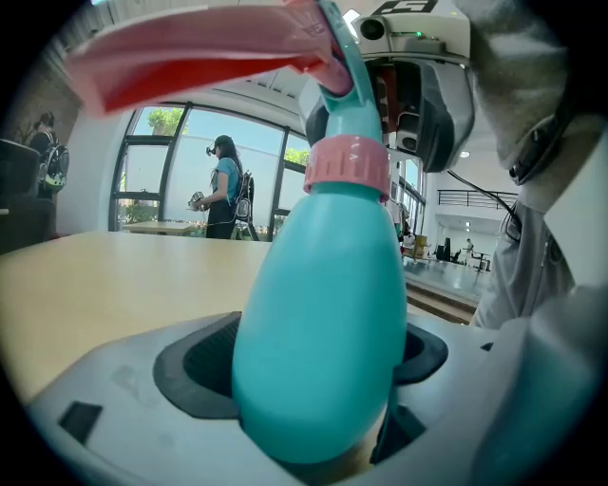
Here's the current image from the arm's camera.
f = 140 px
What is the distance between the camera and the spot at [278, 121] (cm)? 183.8 centimetres
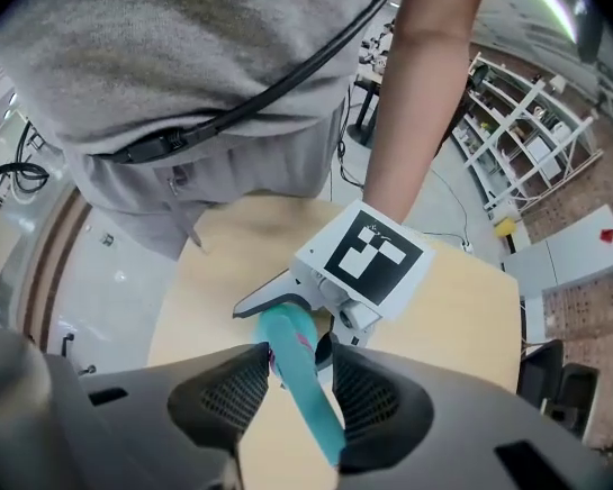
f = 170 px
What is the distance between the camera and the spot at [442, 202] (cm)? 151.4 centimetres
